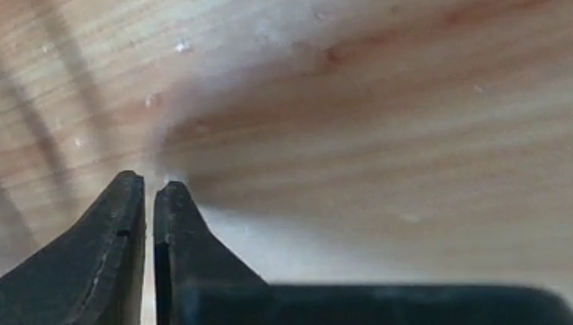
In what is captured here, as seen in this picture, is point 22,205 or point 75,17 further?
point 22,205

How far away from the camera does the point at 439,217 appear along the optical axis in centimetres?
12.8

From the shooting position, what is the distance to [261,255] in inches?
5.97

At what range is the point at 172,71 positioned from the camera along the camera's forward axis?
13.8 cm

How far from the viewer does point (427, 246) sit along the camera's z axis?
0.132 metres

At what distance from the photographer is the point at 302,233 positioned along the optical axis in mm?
144

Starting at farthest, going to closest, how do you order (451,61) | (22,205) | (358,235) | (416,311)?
(22,205), (358,235), (451,61), (416,311)

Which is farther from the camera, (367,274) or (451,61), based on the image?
(367,274)

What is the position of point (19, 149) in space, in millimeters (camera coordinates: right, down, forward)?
(-72, -3, 172)

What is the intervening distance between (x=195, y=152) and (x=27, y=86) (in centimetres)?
5.0

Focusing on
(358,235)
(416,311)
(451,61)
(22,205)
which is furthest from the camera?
(22,205)

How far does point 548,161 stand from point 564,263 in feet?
0.063

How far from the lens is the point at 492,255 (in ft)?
0.417

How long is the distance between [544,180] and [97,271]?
73 millimetres

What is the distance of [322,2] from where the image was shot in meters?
0.117

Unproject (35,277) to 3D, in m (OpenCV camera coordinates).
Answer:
(-0.033, 0.015, 0.086)

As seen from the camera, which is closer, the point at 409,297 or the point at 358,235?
the point at 409,297

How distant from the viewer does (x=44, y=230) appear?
0.184 meters

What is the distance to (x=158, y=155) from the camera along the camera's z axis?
15.1 cm

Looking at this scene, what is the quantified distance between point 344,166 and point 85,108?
0.064 metres

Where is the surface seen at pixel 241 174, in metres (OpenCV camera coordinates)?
(-0.010, 0.002, 0.143)

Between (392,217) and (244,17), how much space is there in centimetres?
4.7

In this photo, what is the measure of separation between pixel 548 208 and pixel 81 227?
77mm
